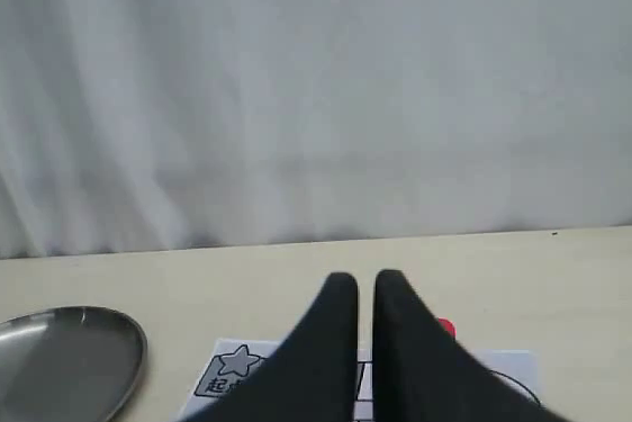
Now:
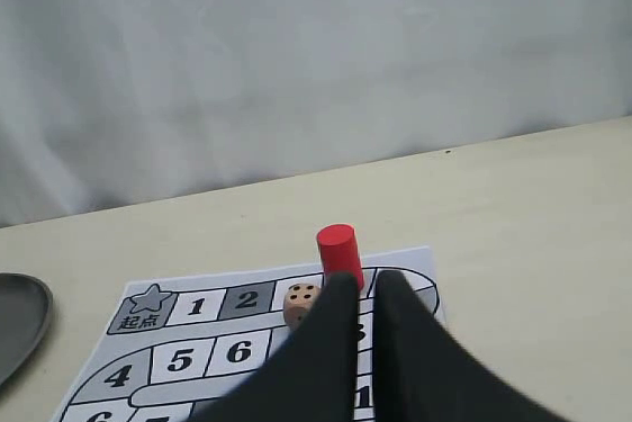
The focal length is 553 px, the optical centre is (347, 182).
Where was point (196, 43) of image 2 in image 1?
[307, 101]
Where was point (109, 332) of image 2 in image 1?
[197, 393]
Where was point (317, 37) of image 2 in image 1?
[428, 105]
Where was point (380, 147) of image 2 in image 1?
[479, 220]
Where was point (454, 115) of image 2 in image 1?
[564, 195]
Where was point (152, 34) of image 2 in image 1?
[267, 89]
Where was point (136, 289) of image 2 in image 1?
[226, 348]
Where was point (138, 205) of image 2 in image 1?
[232, 248]
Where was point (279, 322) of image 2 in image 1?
[366, 416]
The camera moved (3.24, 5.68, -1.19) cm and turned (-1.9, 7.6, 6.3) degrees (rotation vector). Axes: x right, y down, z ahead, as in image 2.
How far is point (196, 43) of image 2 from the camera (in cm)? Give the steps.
Match in image 1: (307, 101)
Lens distortion: small
Corrected for the turn = (307, 101) rotated by (1.9, -7.6, -6.3) degrees = (222, 89)
Shift in y = 89 - 43 = 46 px
Pixels from centre = 89 - 182 = -93 px
Depth = (focal length × move down - pixels from centre × move ahead) / shift = (553 × 5.68 - (-93) × (-1.19)) / 46 = (3141.04 - 110.67) / 46 = 3030.37 / 46 = 65.9 cm
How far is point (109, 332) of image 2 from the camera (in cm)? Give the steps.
Match in image 1: (197, 393)
Lens distortion: small
Corrected for the turn = (197, 393) rotated by (1.9, -7.6, -6.3) degrees = (142, 401)
Shift in y = 401 - 332 = 69 px
Pixels from centre = 401 - 182 = 219 px
Depth = (focal length × move down - pixels from centre × move ahead) / shift = (553 × 5.68 - 219 × (-1.19)) / 69 = (3141.04 - (-260.61)) / 69 = 3401.65 / 69 = 49.3 cm
